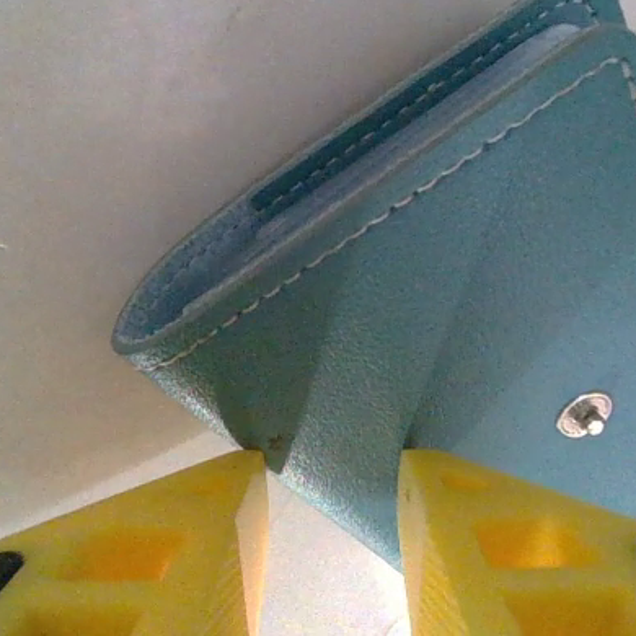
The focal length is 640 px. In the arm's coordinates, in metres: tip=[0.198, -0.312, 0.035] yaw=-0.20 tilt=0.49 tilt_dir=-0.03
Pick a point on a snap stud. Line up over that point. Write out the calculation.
Snap stud: pixel (586, 416)
Going straight down, the gripper lands at: (332, 482)
Offset right in the picture ≈ 0.037 m
Offset up in the picture ≈ 0.007 m
Picture right, in the arm's axes = (cos(yaw), sin(yaw)) = (cos(-0.20), sin(-0.20)) = (0.980, -0.199)
Picture up, in the arm's axes = (-sin(yaw), cos(yaw)) = (0.199, 0.980)
Move = offset right × picture right + offset up × picture up = 0.037 × (0.980, -0.199) + 0.007 × (0.199, 0.980) = (0.038, -0.001) m
New position = tip + move = (0.198, -0.312) + (0.038, -0.001) = (0.236, -0.313) m
Distance to move = √(0.038² + (-0.001)²) = 0.038 m
Lined up already (within 0.02 m)? 0.038 ≥ 0.02, so no
